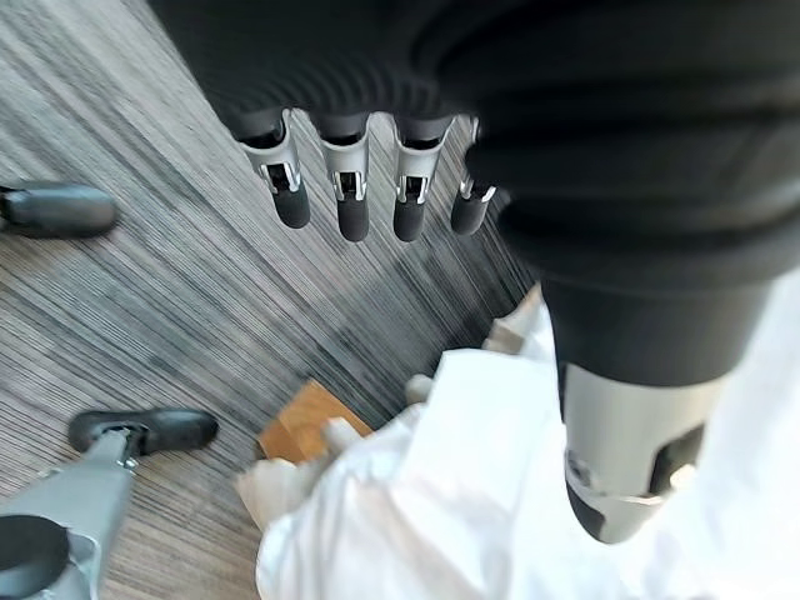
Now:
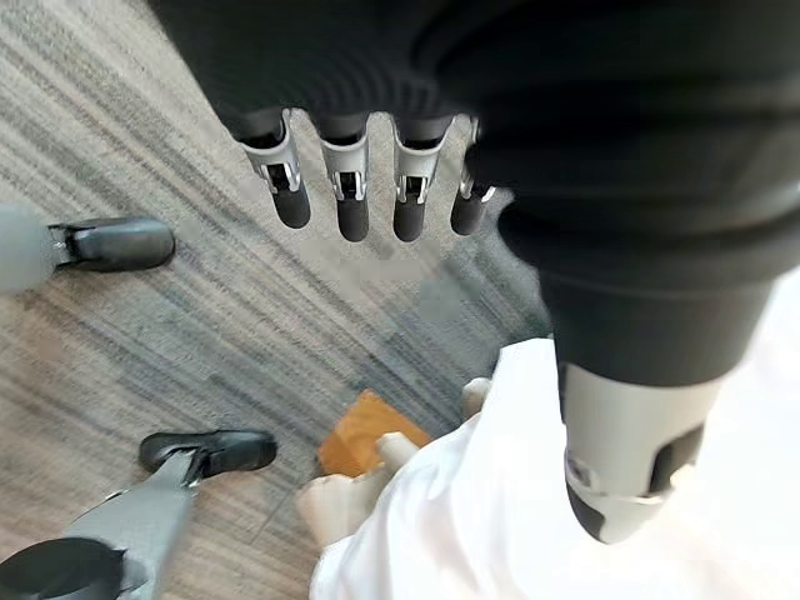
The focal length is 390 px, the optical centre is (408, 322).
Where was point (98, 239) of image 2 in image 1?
[30, 202]
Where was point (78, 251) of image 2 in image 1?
[8, 214]
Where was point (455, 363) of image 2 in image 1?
[400, 359]
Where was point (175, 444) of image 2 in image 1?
[109, 422]
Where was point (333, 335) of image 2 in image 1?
[281, 323]
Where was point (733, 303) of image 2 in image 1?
on the gripper
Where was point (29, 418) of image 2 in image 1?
out of view
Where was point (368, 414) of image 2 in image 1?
[313, 403]
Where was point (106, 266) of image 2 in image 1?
[39, 233]
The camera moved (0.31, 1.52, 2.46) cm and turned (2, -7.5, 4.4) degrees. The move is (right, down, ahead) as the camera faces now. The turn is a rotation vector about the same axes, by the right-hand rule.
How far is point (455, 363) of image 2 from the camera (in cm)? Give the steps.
In image 1: (400, 359)
Lens distortion: small
Corrected for the turn = (400, 359) rotated by (-2, 7.5, -4.4) degrees = (455, 372)
Disparity in y = 372 - 363 = 9 px, too small to triangulate
Depth by eye ~ 74.3 cm
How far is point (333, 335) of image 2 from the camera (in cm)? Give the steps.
In image 1: (281, 323)
Lens distortion: small
Corrected for the turn = (281, 323) rotated by (-2, 7.5, -4.4) degrees = (336, 344)
Disparity in y = 344 - 335 = 9 px, too small to triangulate
Depth by eye ~ 65.0 cm
